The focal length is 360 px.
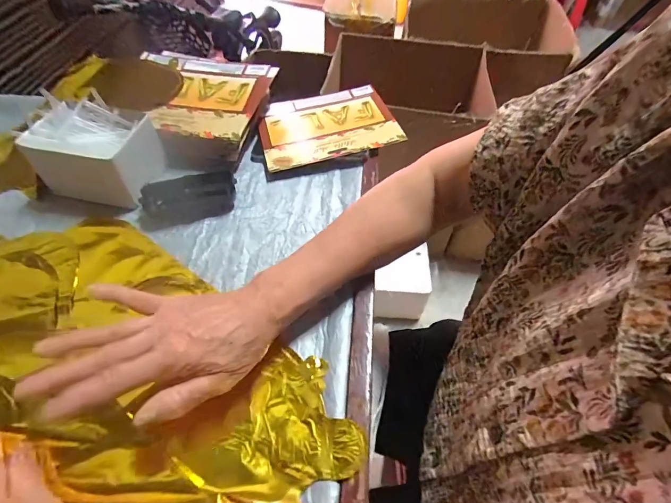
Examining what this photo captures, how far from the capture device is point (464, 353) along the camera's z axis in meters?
0.318

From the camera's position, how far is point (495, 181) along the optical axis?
31.3 cm

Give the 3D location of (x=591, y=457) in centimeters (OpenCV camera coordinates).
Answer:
(12.6, 10.1, 17.9)

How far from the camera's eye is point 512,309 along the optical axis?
11.09 inches

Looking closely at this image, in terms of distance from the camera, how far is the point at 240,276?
1.312 feet

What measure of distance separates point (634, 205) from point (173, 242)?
42.6cm

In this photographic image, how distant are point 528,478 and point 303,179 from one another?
39.5 centimetres

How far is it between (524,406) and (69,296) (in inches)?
16.65

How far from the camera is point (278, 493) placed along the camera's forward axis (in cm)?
27.6

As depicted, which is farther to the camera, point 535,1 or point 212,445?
point 535,1

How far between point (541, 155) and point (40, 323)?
19.02 inches

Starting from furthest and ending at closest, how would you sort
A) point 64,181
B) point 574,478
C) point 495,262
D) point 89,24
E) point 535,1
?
point 535,1, point 89,24, point 64,181, point 495,262, point 574,478

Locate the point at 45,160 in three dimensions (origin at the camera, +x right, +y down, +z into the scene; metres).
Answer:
(-0.326, -0.102, 0.409)

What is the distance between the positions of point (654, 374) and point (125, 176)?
481 mm

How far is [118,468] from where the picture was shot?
29.1 centimetres

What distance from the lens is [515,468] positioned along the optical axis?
0.721 ft

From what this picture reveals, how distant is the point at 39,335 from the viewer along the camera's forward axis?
14.07 inches

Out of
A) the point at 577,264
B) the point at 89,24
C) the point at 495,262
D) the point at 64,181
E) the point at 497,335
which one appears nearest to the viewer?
the point at 577,264

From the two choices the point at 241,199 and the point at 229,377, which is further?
the point at 241,199

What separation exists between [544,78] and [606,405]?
123.5 cm

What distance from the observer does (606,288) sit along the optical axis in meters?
0.202

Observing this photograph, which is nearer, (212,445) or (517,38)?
(212,445)

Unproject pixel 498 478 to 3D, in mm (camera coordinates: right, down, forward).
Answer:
(105, 147, 236)
